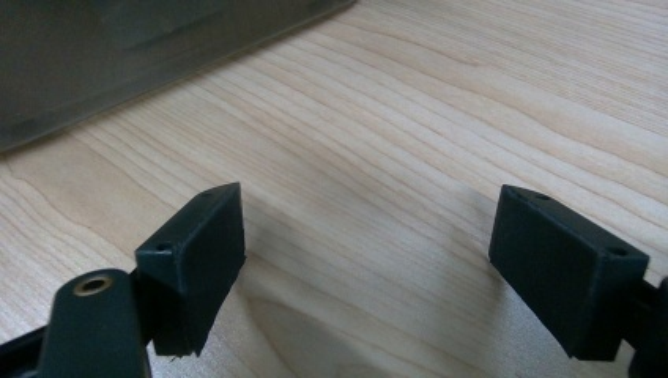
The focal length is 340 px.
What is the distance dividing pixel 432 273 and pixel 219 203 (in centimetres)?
6.4

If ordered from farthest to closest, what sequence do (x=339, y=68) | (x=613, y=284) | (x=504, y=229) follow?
(x=339, y=68), (x=504, y=229), (x=613, y=284)

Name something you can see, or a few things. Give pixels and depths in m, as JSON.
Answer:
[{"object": "pale wooden desk", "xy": [440, 101], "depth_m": 0.136}]

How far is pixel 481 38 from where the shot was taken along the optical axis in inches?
6.10

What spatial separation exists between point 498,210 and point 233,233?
6.7cm

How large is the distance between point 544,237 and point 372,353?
52 millimetres

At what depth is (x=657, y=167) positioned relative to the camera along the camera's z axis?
0.119 metres

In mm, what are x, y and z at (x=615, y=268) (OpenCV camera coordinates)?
(49, 14, 59)

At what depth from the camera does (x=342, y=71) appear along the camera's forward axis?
145mm

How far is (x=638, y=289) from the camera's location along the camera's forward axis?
6.0cm

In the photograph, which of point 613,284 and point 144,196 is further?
point 144,196

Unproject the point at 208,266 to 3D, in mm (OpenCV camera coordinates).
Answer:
(-26, 16, 71)

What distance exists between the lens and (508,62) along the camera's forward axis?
0.147 meters

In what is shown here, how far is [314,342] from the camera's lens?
93 mm

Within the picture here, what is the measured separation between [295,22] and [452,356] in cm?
14.6

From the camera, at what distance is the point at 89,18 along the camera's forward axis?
117 millimetres

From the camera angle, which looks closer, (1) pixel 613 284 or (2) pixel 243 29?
(1) pixel 613 284

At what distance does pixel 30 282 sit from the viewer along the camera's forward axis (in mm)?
102
